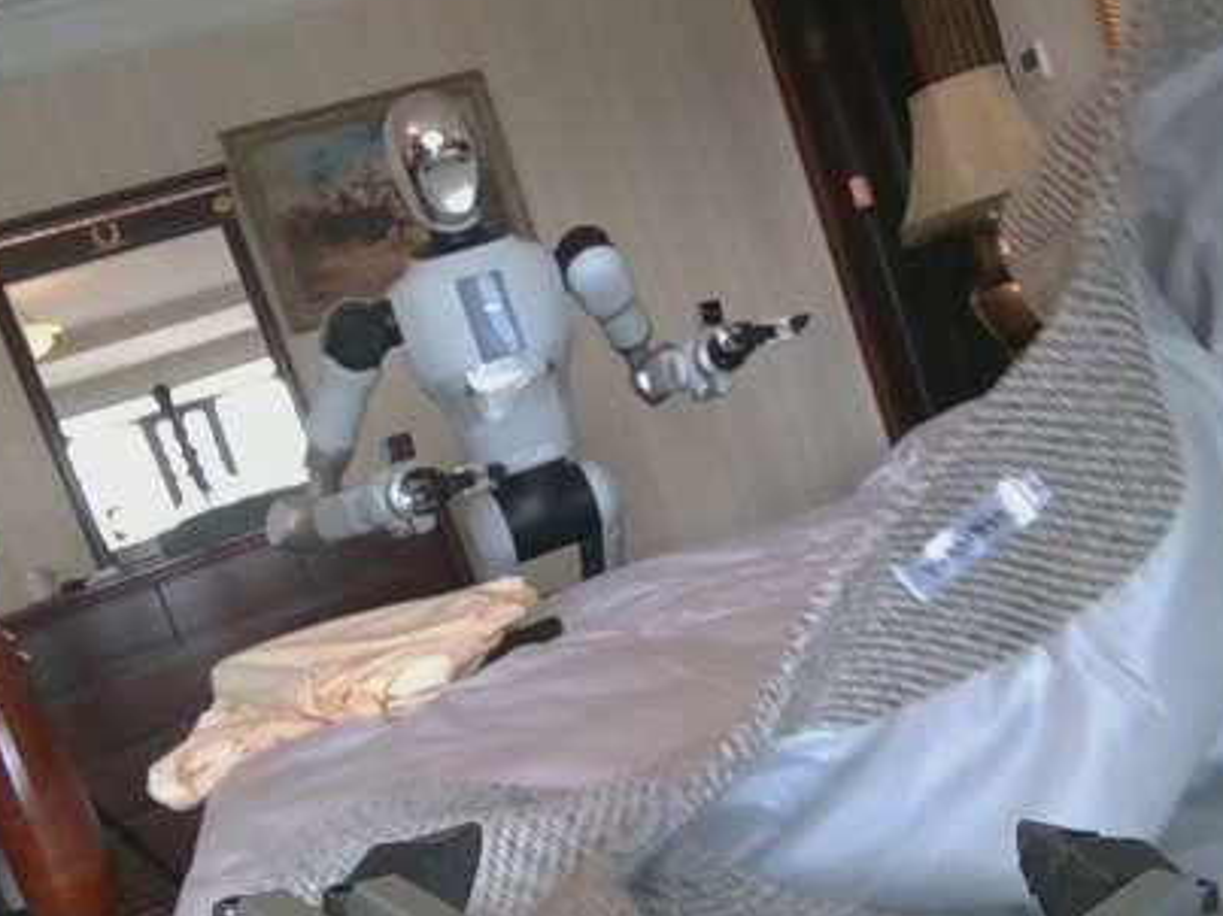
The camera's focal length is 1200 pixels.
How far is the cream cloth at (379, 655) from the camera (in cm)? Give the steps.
Real size ~ 46.1 cm
Opposite edges: (181, 744), (530, 589)
Size in pixels = sqrt((530 - 181)**2 + (744 - 589)**2) = 382 px
Depth = focal length * real size / size in pixels = 1200 * 46.1 / 382 = 144.8 cm
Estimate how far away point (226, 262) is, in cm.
342.5
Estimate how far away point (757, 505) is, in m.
4.017
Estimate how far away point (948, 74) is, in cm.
311.2
